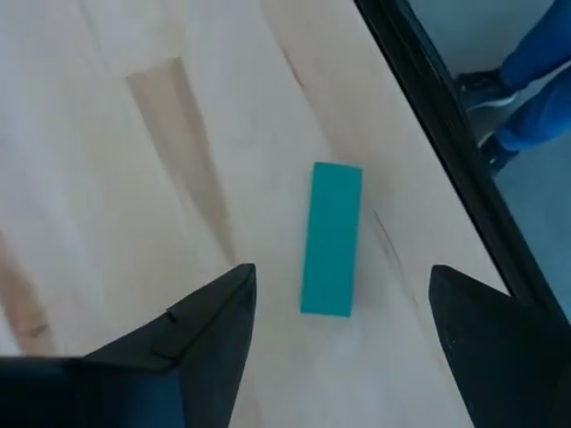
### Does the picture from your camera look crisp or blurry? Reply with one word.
Blurry

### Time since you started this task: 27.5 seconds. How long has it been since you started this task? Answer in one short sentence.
It has been 27.5 seconds since I started this task.

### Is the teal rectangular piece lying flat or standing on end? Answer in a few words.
Lying flat.

### How far off is the black frame rail located at (443, 131) from whoever took this picture? Use a full sentence.
Relative to the camera, the black frame rail located at (443, 131) sits at a depth of 20.7 cm.

### Which is farther out, the spot at pixel (394, 281) or the spot at pixel (457, 291)? Use a full sentence.
Of the spot at pixel (394, 281) and the spot at pixel (457, 291), the one farther from the camera is the spot at pixel (394, 281).

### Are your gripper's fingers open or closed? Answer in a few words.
They are open.

